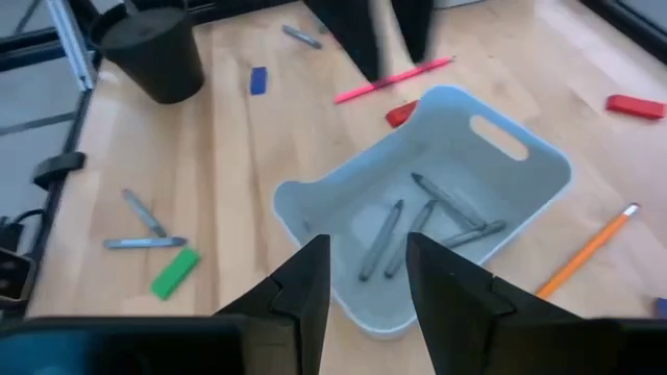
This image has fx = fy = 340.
Is the gripper lined up with the grey crayon at [380, 241] to within 2 in?
A: No B: Yes
A
How far forward until the jaws are level with the red eraser at [626, 104]?
A: 10.6 in B: 15.9 in
A
What horizontal-and-vertical displacement aligns the gripper with the pink pencil?
A: left: 4.9 in and down: 2.2 in B: right: 4.9 in and up: 2.2 in C: left: 4.9 in and up: 2.2 in D: right: 4.9 in and down: 2.2 in
B
